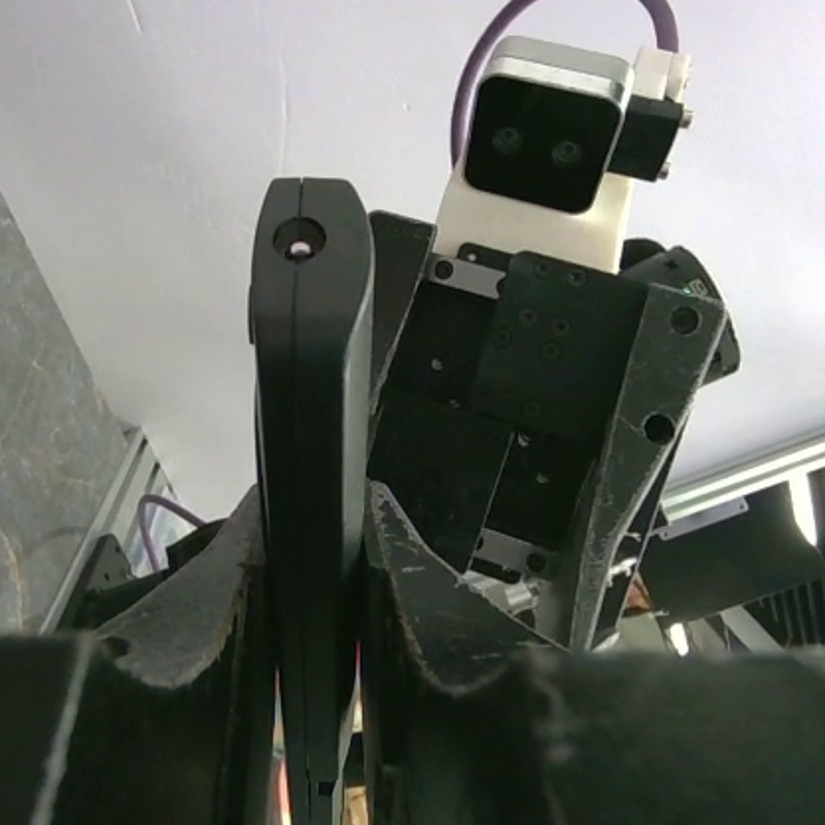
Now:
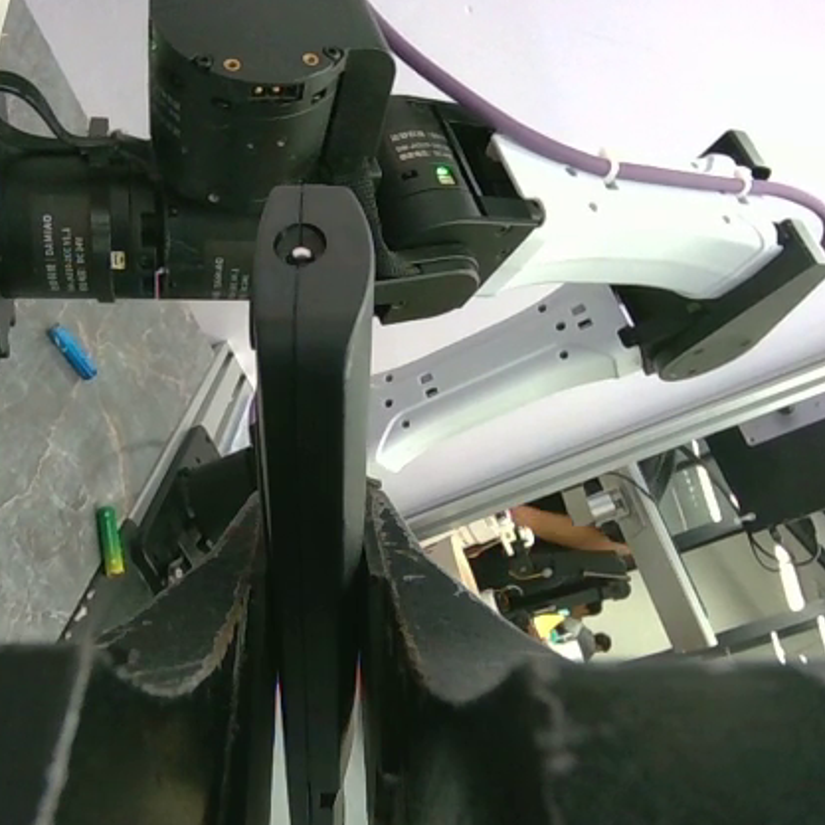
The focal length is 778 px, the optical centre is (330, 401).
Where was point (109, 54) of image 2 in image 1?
[28, 124]
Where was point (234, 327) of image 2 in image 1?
[150, 410]
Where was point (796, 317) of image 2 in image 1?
[713, 424]
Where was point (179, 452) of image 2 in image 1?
[86, 568]
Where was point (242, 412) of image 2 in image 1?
[155, 507]
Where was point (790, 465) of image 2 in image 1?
[702, 562]
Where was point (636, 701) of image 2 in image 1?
on the gripper
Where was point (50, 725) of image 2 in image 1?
on the gripper
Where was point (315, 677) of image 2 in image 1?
on the gripper
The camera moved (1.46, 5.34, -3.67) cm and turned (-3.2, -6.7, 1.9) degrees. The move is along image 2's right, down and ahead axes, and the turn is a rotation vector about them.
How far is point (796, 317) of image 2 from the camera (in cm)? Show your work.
Same point in image 1: (713, 424)
Lens distortion: small
Without the rotation = (713, 424) rotated by (3.2, 6.7, -1.9) degrees = (834, 365)
Parallax in y = 365 - 317 = 48 px
Pixels from centre = 365 - 401 = -36 px
Depth = (focal length * move down - pixels from centre * move ahead) / parallax = (778 * 5.34 - (-36) * (-3.67)) / 48 = (4154.52 - 132.12) / 48 = 4022.4 / 48 = 83.8 cm
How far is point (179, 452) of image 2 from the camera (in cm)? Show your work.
Same point in image 1: (86, 568)
Lens distortion: small
Without the rotation = (86, 568) rotated by (3.2, 6.7, -1.9) degrees = (189, 525)
Parallax in y = 525 - 452 = 73 px
Pixels from centre = 525 - 401 = 124 px
Depth = (focal length * move down - pixels from centre * move ahead) / parallax = (778 * 5.34 - 124 * (-3.67)) / 73 = (4154.52 - (-455.08)) / 73 = 4609.6 / 73 = 63.1 cm
